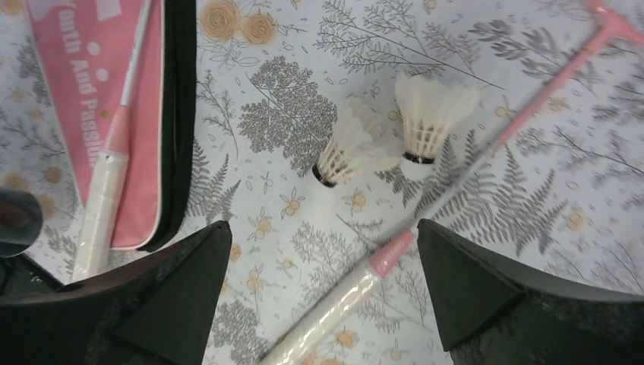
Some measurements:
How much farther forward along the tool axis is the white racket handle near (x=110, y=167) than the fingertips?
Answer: About 12.4 cm, forward only.
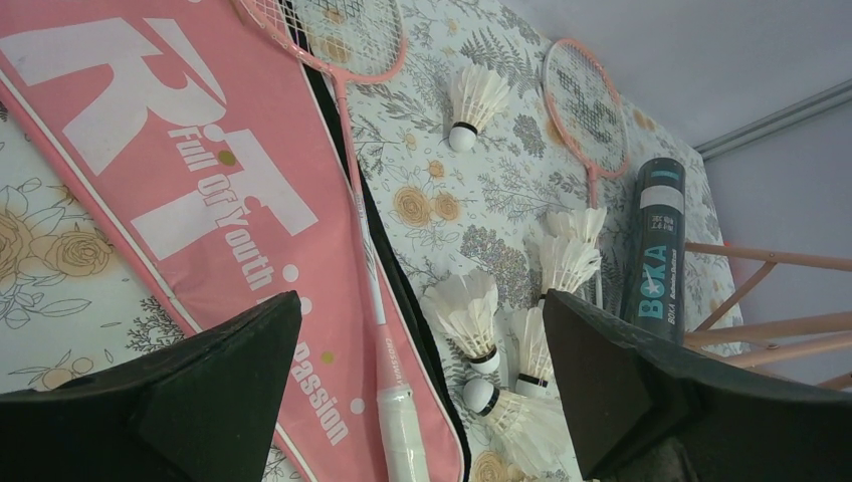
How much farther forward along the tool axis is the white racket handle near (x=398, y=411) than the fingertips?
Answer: About 1.5 cm, forward only.
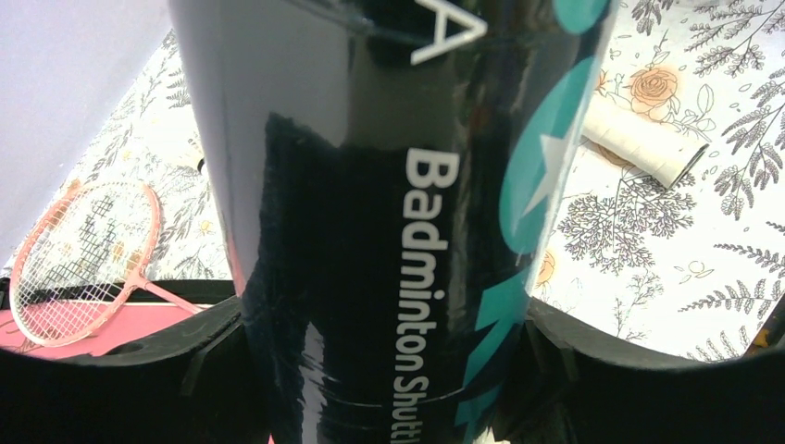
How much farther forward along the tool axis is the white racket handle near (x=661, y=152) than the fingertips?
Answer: About 10.1 cm, forward only.
